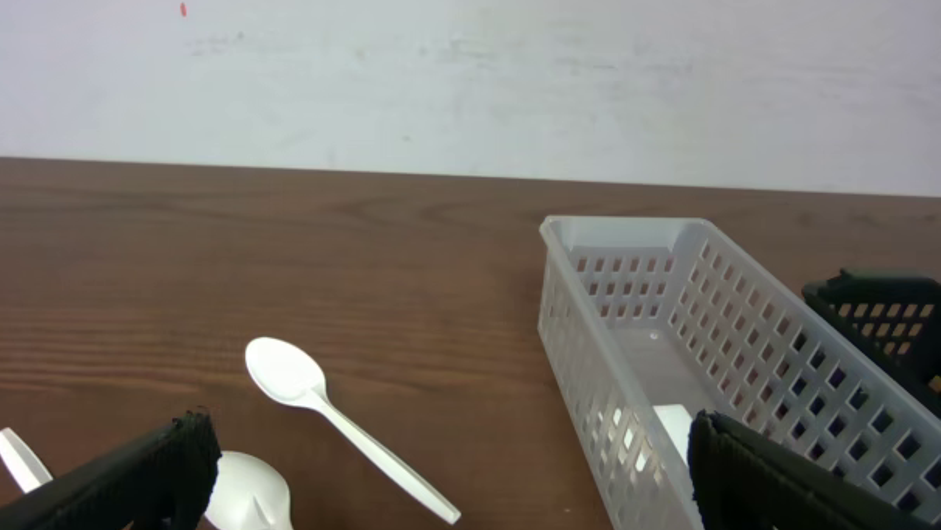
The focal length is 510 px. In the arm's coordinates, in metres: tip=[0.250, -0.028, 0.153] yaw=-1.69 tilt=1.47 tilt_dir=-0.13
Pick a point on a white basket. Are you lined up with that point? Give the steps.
White basket: pixel (673, 325)
Going straight down, the gripper lands: below the image
Offset right in the image ~ 0.185 m
Offset up in the image ~ 0.237 m
Image right, in the arm's axes = (cos(yaw), sin(yaw)) = (cos(-1.69), sin(-1.69)) = (-0.119, -0.993)
Image up, in the arm's axes = (-sin(yaw), cos(yaw)) = (0.993, -0.119)
Move = offset right * image right + offset up * image up = 0.185 * (-0.119, -0.993) + 0.237 * (0.993, -0.119) = (0.213, -0.212) m
Goal = tip + move = (0.250, -0.028) + (0.213, -0.212) = (0.463, -0.240) m
Distance to move = sqrt(0.213**2 + (-0.212)**2) = 0.301 m
Lined up (within 0.02 m)? 0.301 >= 0.02, so no
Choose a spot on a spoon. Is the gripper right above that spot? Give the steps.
Spoon: pixel (286, 375)
Going straight down, the gripper lands: below the image
Offset right in the image ~ -0.086 m
Offset up in the image ~ 0.166 m
Image right, in the arm's axes = (cos(yaw), sin(yaw)) = (cos(-1.69), sin(-1.69)) = (-0.119, -0.993)
Image up, in the arm's axes = (-sin(yaw), cos(yaw)) = (0.993, -0.119)
Move = offset right * image right + offset up * image up = -0.086 * (-0.119, -0.993) + 0.166 * (0.993, -0.119) = (0.175, 0.066) m
Goal = tip + move = (0.250, -0.028) + (0.175, 0.066) = (0.425, 0.038) m
Distance to move = sqrt(0.175**2 + 0.066**2) = 0.187 m
Lined up (within 0.02 m)? 0.187 >= 0.02, so no
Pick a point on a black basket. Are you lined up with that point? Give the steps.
Black basket: pixel (881, 306)
Going straight down, the gripper lands: below the image
Offset right in the image ~ 0.301 m
Offset up in the image ~ 0.207 m
Image right, in the arm's axes = (cos(yaw), sin(yaw)) = (cos(-1.69), sin(-1.69)) = (-0.119, -0.993)
Image up, in the arm's axes = (-sin(yaw), cos(yaw)) = (0.993, -0.119)
Move = offset right * image right + offset up * image up = 0.301 * (-0.119, -0.993) + 0.207 * (0.993, -0.119) = (0.170, -0.324) m
Goal = tip + move = (0.250, -0.028) + (0.170, -0.324) = (0.420, -0.352) m
Distance to move = sqrt(0.170**2 + (-0.324)**2) = 0.366 m
Lined up (within 0.02 m)? 0.366 >= 0.02, so no
